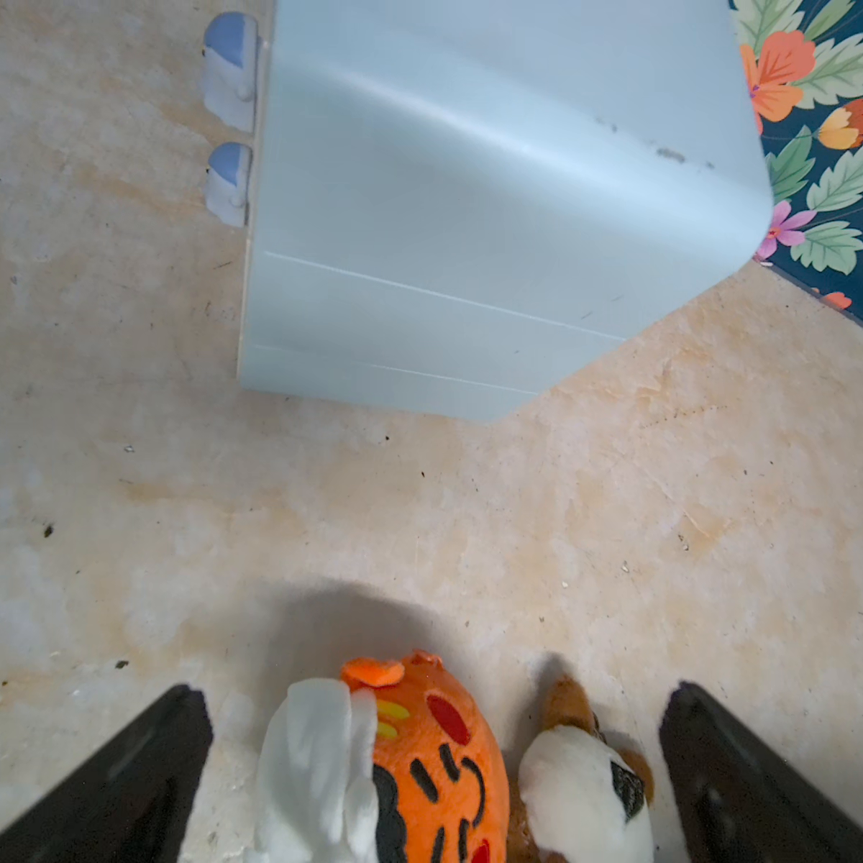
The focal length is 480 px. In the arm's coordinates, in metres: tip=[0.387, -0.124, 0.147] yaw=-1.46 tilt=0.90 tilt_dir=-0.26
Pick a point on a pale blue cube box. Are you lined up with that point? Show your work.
Pale blue cube box: pixel (484, 211)
Going straight down, the gripper lands at: (316, 660)
Error right in the image ≈ 0.003 m
Error up in the image ≈ 0.101 m
Image right, in the arm's axes = (cos(yaw), sin(yaw)) = (cos(-1.46), sin(-1.46)) = (0.111, -0.994)
Image up, in the arm's axes = (-sin(yaw), cos(yaw)) = (0.994, 0.111)
Move = error right × image right + error up × image up = 0.003 × (0.111, -0.994) + 0.101 × (0.994, 0.111) = (0.101, 0.008) m
Goal = tip + move = (0.387, -0.124) + (0.101, 0.008) = (0.488, -0.116) m
Length of the move = √(0.101² + 0.008²) = 0.101 m
Lined up (within 0.02 m)? 0.101 ≥ 0.02, so no
